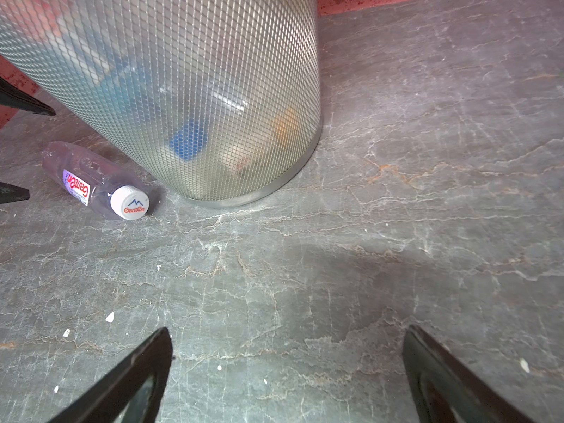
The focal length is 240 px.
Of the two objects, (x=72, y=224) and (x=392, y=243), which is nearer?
(x=392, y=243)

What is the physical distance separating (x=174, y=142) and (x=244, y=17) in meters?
0.093

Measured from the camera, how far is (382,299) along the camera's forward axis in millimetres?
182

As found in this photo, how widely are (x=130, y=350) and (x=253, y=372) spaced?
117mm

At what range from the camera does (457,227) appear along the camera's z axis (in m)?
0.191

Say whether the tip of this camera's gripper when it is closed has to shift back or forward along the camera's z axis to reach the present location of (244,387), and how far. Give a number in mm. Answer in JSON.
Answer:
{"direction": "forward", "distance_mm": 84}

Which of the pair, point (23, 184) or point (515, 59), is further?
point (23, 184)

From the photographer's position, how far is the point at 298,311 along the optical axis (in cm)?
19.4

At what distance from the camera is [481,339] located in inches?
6.18

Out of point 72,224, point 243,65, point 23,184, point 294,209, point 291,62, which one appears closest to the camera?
point 243,65

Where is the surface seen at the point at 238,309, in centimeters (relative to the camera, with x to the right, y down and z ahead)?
(-3.7, 7.9, 20.6)

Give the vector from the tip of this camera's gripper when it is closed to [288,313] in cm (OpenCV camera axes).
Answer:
(0.5, 2.9, 9.9)

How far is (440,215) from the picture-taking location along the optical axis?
19.9 cm

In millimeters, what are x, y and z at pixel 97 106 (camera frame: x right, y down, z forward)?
(-116, -62, 149)

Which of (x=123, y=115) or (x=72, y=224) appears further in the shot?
(x=72, y=224)

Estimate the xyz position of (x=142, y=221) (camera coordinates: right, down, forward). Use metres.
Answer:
(-0.162, 0.011, 0.280)

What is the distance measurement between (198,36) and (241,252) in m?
0.162

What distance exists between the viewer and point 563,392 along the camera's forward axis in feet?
0.452

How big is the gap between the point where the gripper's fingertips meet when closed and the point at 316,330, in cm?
10.0

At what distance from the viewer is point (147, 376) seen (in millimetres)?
82

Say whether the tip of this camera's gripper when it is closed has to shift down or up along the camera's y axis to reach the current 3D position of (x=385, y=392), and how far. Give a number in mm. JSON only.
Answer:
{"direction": "down", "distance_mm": 63}

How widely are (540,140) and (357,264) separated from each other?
19.3 cm

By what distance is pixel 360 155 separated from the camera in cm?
24.6

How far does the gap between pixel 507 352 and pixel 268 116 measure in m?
0.221

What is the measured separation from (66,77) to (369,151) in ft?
0.789

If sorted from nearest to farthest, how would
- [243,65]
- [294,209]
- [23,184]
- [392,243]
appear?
[243,65]
[392,243]
[294,209]
[23,184]

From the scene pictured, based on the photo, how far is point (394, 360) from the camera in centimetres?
16.4
